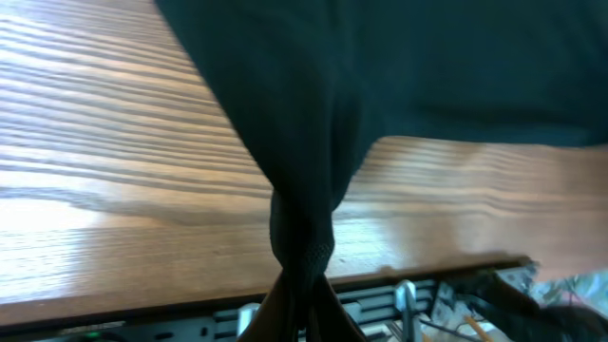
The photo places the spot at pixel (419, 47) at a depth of 31 cm.
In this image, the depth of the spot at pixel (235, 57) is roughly 25 cm.
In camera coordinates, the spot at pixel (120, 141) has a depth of 24 cm.
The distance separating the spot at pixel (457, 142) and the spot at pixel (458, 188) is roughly 7 cm.
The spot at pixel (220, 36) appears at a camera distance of 25 cm.
